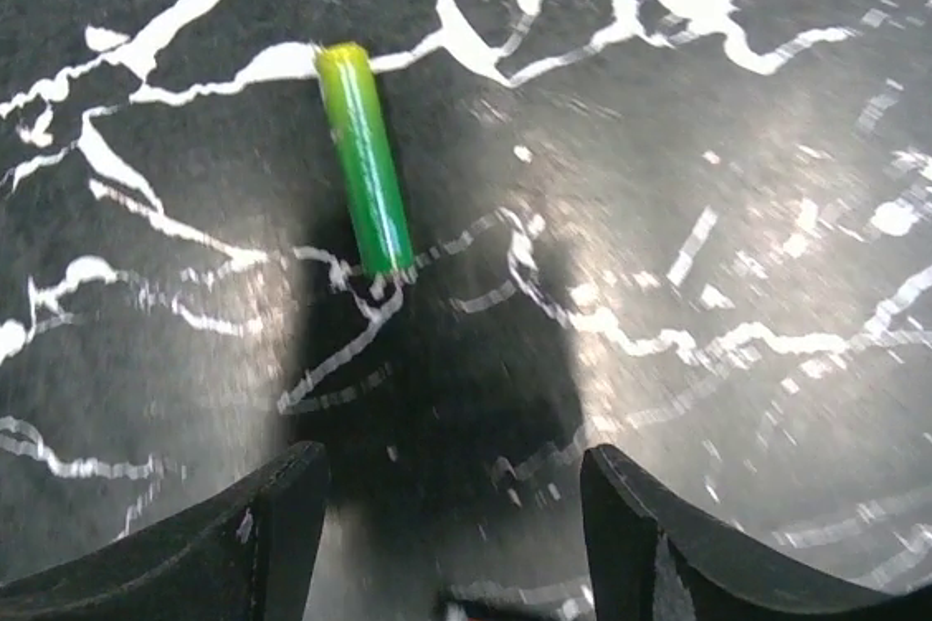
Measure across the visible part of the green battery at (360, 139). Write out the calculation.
Real size ~ 4.3 cm
Edge pixels: (338, 44), (392, 273)
Size in the image = sqrt((392 - 338)**2 + (273 - 44)**2) = 235 px
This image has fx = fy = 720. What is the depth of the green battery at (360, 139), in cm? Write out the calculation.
Depth = focal length * real size / size in the image = 720 * 4.3 / 235 = 13.2 cm
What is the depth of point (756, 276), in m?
0.155
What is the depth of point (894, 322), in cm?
16.0
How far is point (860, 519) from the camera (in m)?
0.172
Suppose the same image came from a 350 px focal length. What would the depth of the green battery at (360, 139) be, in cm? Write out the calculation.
Depth = focal length * real size / size in the image = 350 * 4.3 / 235 = 6.4 cm
